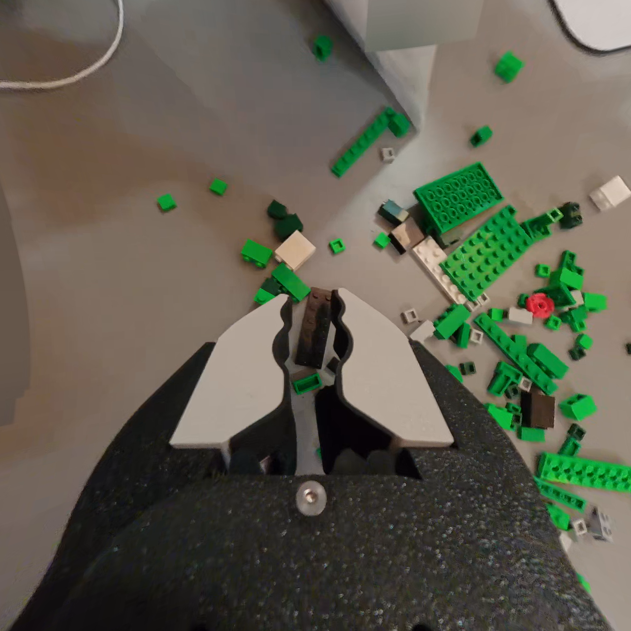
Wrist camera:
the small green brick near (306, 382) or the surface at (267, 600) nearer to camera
Measured from the camera, the closer of the small green brick near (306, 382) and the surface at (267, 600) is the surface at (267, 600).
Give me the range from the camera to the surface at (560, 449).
From the viewpoint of this photo, the surface at (560, 449) is 169 mm away.
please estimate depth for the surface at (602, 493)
The image puts the surface at (602, 493) at a depth of 170 mm.
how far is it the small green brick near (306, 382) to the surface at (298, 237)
The distance separating the small green brick near (306, 382) and the surface at (298, 237) is roughly 88 mm.
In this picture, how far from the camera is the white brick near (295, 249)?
From the viewpoint of this photo, the white brick near (295, 249) is 160 mm away.
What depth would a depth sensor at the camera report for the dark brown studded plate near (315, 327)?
In camera coordinates, the dark brown studded plate near (315, 327) has a depth of 161 mm.
